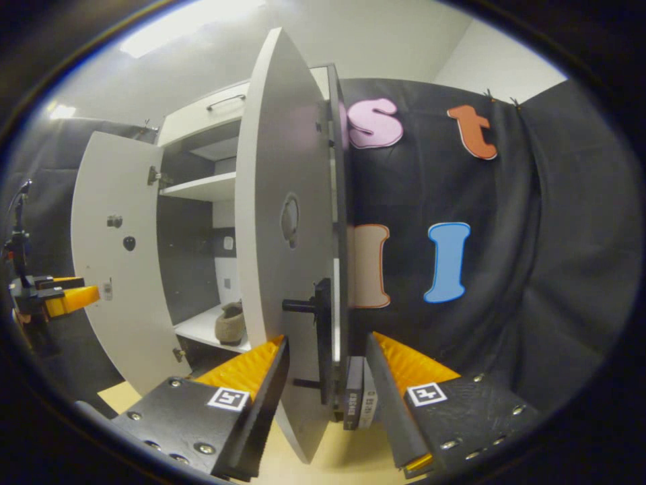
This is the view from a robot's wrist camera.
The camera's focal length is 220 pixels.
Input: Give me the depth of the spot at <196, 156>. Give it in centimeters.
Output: Approx. 60.1 centimeters.
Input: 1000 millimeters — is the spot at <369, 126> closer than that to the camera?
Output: Yes.
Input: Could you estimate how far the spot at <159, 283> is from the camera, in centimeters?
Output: Approx. 46.0 centimeters.
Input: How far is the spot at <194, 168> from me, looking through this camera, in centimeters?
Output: Approx. 60.5 centimeters.
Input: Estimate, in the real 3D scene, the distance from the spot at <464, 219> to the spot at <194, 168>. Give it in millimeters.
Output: Approx. 900 millimeters.
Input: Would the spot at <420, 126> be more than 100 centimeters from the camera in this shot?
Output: No.
